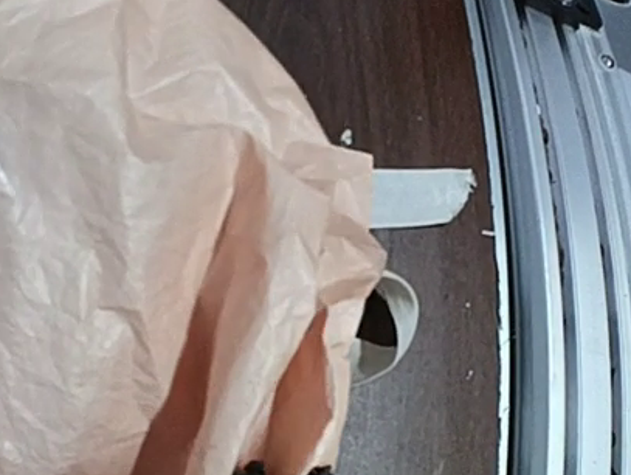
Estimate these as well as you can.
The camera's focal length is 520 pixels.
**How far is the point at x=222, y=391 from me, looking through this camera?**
approx. 3.4 inches

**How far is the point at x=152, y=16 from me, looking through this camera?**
approx. 4.3 inches

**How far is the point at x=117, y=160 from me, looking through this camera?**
approx. 3.8 inches

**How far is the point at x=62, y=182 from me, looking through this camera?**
approx. 3.7 inches

